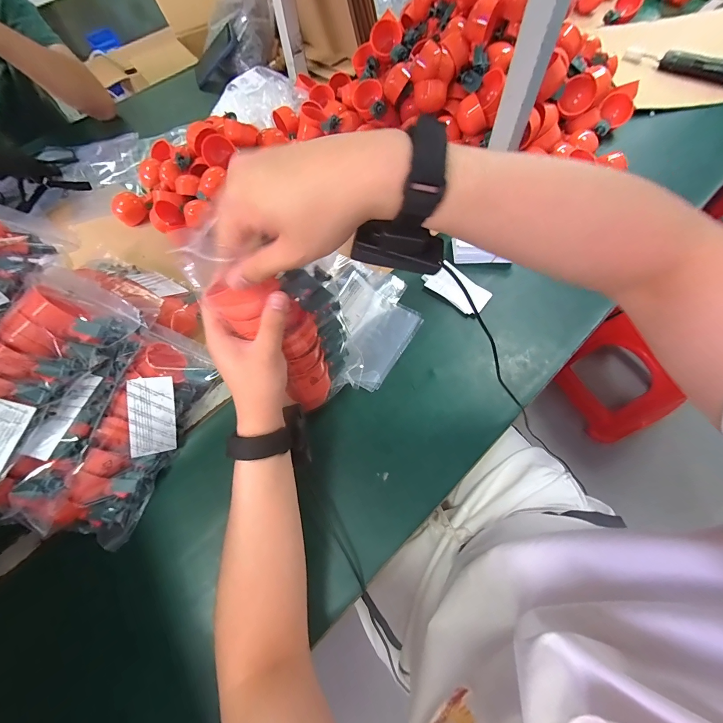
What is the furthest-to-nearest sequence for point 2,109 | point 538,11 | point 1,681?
point 2,109 → point 538,11 → point 1,681

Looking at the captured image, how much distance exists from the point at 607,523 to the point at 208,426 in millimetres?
615

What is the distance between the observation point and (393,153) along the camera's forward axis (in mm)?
193

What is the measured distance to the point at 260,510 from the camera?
0.307 meters

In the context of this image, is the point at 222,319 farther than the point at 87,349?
No

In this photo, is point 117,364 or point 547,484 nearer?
point 117,364

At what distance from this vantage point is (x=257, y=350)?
11.45 inches

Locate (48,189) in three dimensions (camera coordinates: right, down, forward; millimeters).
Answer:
(-665, -364, 687)

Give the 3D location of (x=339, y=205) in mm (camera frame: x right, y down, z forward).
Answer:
(-14, -100, 207)

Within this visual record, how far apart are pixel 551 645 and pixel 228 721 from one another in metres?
0.256

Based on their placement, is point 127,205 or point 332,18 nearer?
point 127,205

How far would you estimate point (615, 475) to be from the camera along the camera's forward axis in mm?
1097

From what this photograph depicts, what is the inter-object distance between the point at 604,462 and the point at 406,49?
130.4cm

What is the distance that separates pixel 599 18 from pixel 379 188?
1.243 m

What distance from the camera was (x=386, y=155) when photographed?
0.193 m

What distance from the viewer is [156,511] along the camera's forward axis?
1.349 feet

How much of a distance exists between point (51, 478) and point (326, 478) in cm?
29.9

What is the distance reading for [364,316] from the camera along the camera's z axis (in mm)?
524

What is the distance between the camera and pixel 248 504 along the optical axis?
0.303 meters

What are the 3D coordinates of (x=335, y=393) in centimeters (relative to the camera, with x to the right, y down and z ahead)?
(-3.6, 4.6, 45.7)

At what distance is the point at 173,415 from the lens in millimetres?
429

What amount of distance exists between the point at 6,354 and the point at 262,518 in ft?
1.000

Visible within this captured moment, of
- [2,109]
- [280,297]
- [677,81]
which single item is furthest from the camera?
[2,109]
